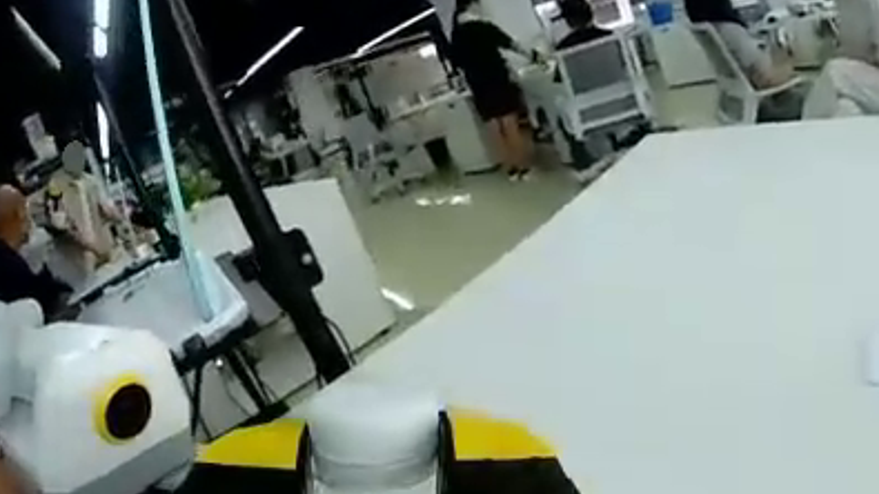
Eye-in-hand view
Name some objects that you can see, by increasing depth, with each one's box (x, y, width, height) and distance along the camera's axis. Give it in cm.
- white office chair: [556, 36, 98, 102], 246.4 cm
- white office chair: [343, 113, 64, 87], 492.7 cm
- white office chair: [383, 120, 53, 65], 493.1 cm

